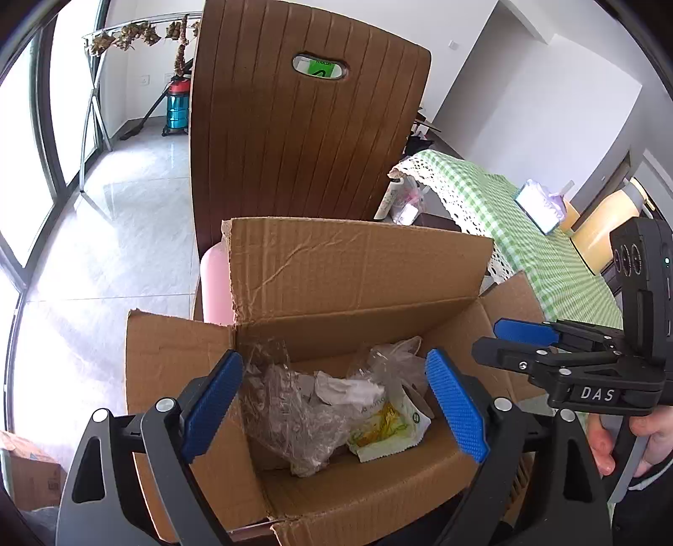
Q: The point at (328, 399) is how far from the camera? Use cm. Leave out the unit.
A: 30
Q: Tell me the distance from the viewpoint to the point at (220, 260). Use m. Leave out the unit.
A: 0.41
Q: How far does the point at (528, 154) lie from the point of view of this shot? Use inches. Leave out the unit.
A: 84
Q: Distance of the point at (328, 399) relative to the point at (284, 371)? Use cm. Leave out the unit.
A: 10
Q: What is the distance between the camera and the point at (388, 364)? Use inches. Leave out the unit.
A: 14
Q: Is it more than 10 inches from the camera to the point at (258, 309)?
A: no
